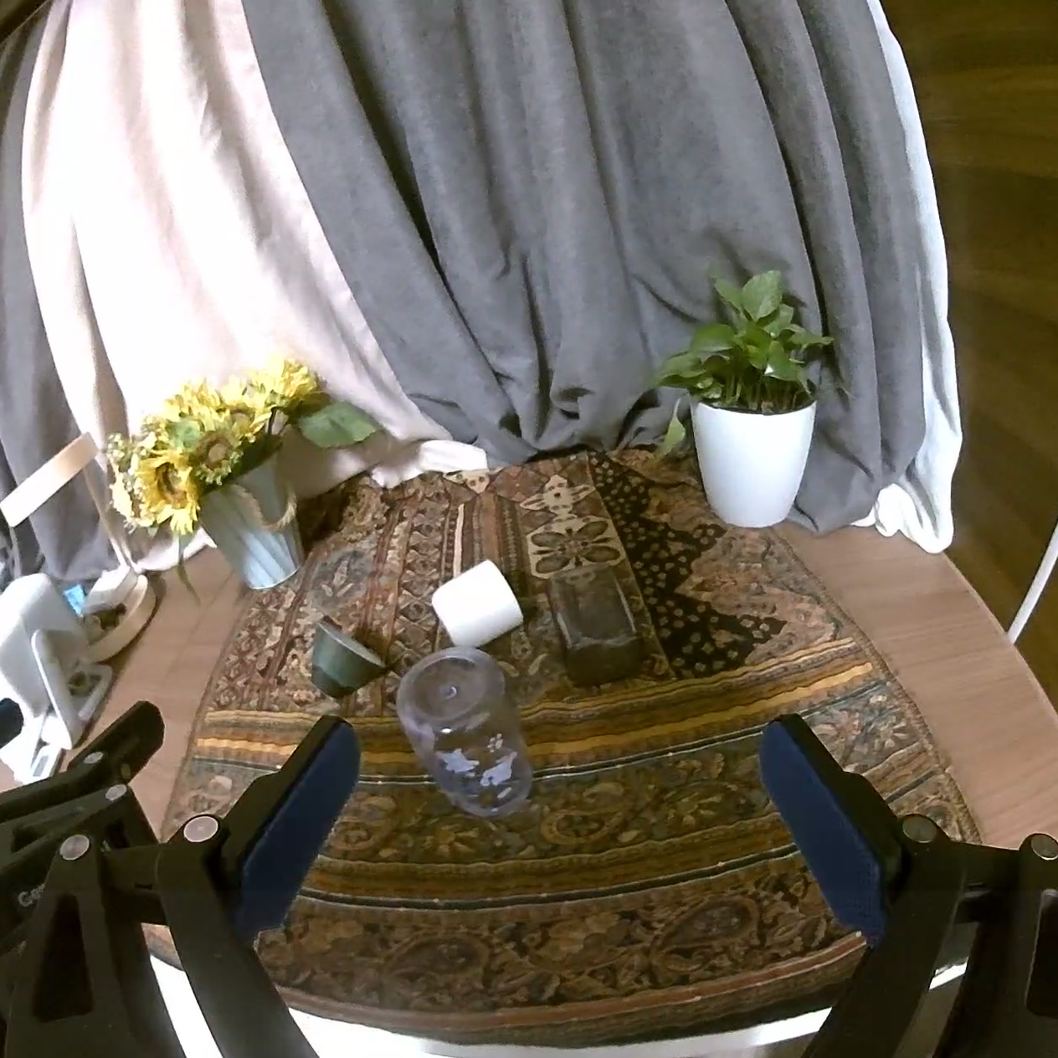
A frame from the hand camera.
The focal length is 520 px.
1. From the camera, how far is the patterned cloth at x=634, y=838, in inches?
About 12.3 inches.
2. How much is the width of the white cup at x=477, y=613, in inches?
2.7 inches or so.
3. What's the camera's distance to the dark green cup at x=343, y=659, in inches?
It's about 16.3 inches away.
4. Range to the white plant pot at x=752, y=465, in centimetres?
The depth is 50.2 centimetres.
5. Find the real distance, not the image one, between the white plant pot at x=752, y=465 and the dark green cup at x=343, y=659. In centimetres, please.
I'd say 43.8 centimetres.
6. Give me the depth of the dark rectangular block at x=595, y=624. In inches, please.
16.1 inches, roughly.
